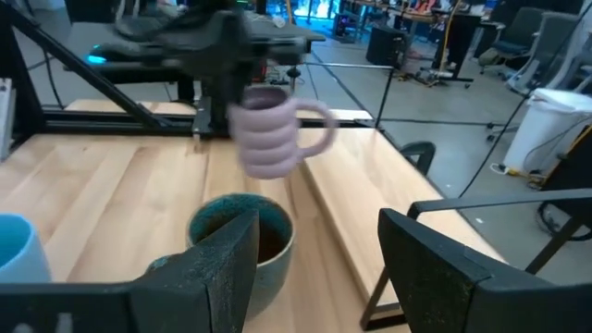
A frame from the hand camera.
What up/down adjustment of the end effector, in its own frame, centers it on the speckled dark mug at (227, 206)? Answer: 0.095 m down
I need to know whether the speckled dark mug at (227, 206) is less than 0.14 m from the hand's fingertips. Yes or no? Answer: No
